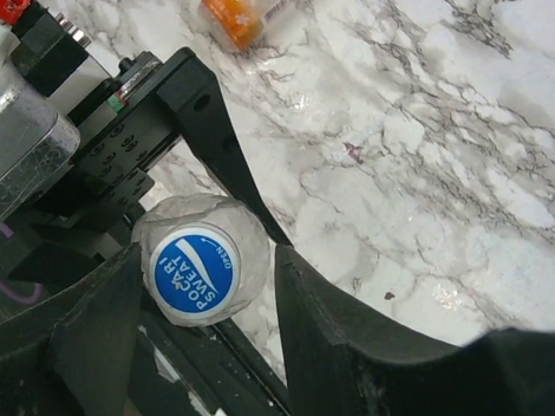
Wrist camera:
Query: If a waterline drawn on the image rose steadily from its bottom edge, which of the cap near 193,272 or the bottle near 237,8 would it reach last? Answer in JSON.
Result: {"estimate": "the bottle"}
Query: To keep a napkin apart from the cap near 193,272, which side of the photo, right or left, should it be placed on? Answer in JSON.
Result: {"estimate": "right"}
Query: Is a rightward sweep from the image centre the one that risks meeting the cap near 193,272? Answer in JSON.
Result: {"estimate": "no"}
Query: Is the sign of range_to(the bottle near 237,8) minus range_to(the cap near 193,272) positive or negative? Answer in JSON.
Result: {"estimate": "positive"}
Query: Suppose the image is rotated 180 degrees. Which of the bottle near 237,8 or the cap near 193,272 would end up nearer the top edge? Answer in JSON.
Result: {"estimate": "the cap"}
